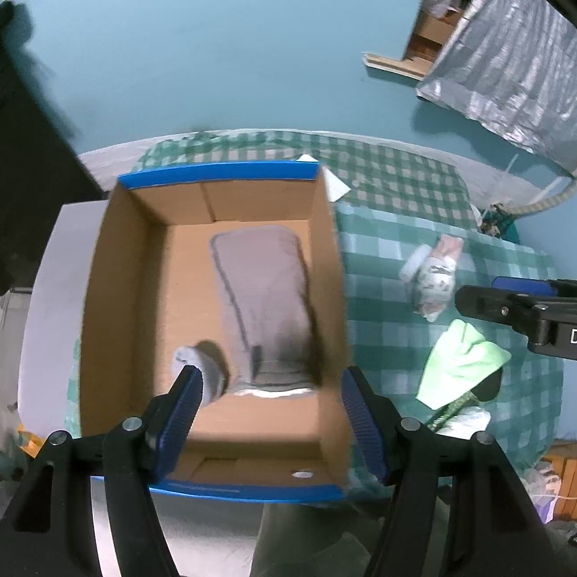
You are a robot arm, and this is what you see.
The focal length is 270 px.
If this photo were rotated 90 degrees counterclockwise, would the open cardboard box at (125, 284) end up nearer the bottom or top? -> bottom
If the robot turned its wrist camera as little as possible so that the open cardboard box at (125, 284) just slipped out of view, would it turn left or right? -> right
